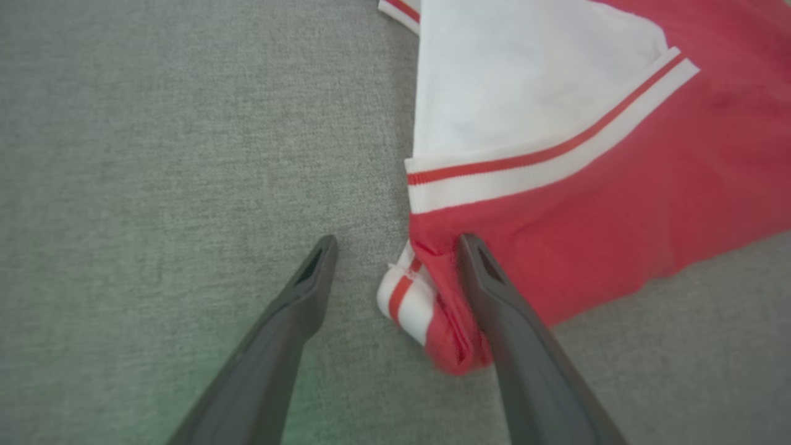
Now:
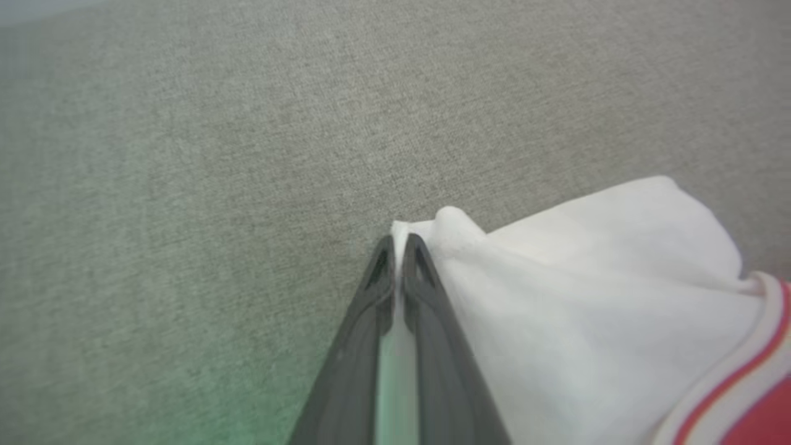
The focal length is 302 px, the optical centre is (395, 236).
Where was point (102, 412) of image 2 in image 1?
out of view
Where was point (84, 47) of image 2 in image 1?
out of view
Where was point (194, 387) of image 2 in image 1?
out of view
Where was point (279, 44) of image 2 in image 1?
out of view
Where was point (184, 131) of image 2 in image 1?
out of view
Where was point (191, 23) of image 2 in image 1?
out of view
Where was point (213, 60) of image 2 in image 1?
out of view
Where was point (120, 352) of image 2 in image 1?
out of view
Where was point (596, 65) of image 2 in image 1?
out of view
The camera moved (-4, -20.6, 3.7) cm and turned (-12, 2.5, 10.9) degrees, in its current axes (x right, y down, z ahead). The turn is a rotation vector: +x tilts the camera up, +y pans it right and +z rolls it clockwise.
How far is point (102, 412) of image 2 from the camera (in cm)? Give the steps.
Match in image 1: out of view, so can't triangulate
Estimated depth: about 8.1 cm
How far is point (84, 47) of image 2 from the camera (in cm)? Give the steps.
Match in image 1: out of view, so can't triangulate
Estimated depth: about 11.5 cm
